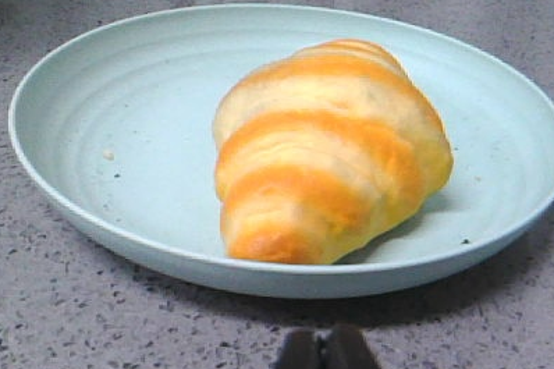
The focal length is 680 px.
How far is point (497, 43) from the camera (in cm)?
39.8
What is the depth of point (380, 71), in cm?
22.4
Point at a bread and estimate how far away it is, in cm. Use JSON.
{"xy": [326, 160], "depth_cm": 20.2}
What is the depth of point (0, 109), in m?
0.284
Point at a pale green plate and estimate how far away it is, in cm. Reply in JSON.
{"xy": [105, 141], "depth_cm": 26.3}
